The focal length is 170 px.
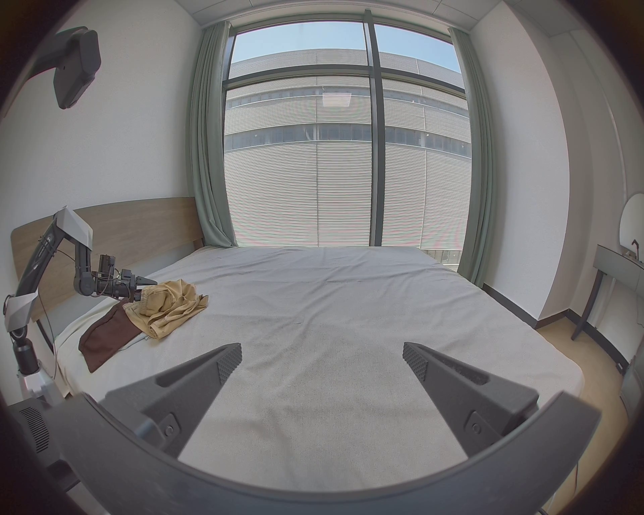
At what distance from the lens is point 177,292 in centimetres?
54.1

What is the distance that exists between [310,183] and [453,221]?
54.36 inches

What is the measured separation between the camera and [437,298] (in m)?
0.630

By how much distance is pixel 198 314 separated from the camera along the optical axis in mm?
538

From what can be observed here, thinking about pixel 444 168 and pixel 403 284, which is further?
pixel 444 168

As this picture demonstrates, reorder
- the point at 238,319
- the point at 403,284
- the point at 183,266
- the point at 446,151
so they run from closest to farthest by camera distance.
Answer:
the point at 238,319 → the point at 403,284 → the point at 183,266 → the point at 446,151

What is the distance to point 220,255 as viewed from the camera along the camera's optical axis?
1.222m

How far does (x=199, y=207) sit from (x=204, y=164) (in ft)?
1.200

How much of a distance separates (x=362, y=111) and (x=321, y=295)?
1.607m

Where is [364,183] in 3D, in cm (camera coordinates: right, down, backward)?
(37.9, -65.1, -144.9)

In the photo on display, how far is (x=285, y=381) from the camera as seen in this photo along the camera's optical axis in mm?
330

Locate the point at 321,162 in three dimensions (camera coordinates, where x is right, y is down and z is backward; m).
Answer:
(-0.005, -0.821, -1.386)

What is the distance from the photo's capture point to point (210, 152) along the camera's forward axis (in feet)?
3.860

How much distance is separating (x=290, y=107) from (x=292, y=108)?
2.6 cm

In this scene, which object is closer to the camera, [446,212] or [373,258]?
[373,258]

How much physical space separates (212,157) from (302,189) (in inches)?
32.71

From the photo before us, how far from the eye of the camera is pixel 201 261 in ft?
3.540

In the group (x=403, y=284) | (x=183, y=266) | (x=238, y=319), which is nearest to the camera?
(x=238, y=319)

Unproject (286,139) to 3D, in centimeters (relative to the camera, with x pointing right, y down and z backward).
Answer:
(-30.2, -102.1, -131.8)

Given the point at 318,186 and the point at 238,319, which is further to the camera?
the point at 318,186

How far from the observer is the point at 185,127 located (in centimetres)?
109.6

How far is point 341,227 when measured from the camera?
154.9 centimetres

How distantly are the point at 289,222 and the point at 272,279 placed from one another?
2.615 feet
